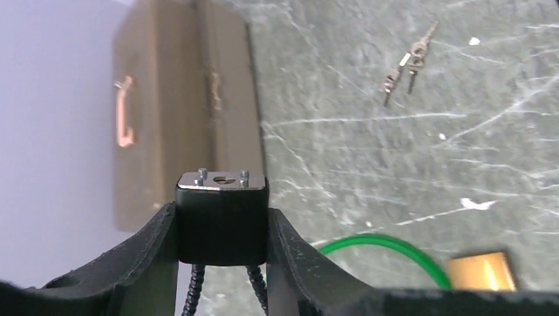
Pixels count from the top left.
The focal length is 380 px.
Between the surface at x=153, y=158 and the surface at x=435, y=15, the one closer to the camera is the surface at x=435, y=15.
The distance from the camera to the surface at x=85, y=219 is 0.682 m.
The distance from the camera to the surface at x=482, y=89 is 0.422 m.
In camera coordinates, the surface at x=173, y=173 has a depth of 0.556 m.
